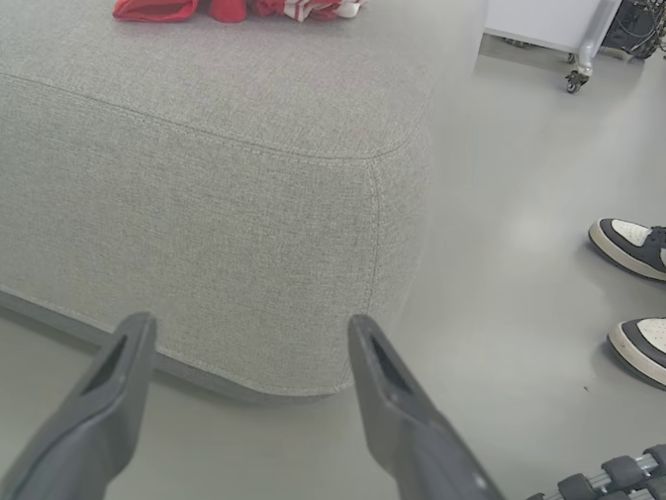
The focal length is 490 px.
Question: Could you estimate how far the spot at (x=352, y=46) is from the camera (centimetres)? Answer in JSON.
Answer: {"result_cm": 43.7}

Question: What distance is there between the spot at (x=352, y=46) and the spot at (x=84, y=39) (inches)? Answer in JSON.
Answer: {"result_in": 8.7}

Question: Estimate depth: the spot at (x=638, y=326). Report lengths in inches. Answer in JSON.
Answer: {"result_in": 27.9}

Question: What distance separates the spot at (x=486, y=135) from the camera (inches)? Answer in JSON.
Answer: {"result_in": 49.9}

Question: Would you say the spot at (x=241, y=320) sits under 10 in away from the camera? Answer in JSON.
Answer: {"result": false}

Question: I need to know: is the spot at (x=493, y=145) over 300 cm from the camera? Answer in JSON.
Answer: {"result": false}

